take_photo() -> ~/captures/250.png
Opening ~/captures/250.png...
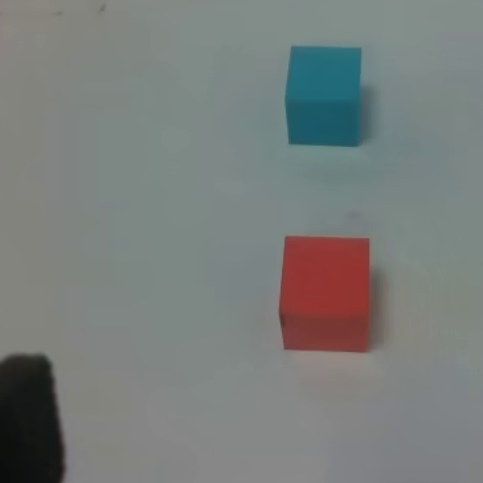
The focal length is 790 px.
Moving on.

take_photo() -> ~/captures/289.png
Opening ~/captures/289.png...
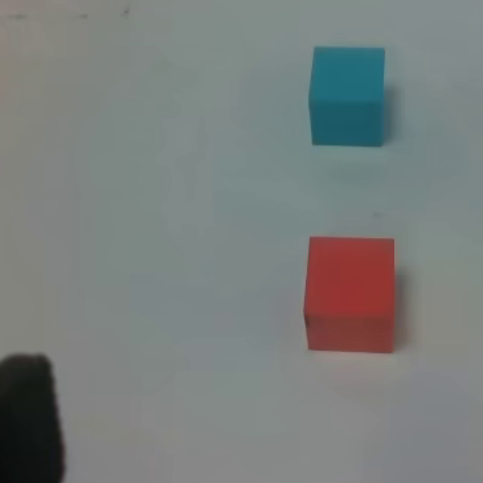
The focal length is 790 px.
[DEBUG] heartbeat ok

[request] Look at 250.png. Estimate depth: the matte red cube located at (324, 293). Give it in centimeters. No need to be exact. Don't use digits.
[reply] Thirty-six centimetres.
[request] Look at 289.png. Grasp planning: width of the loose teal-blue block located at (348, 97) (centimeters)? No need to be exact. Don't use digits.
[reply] Four centimetres.
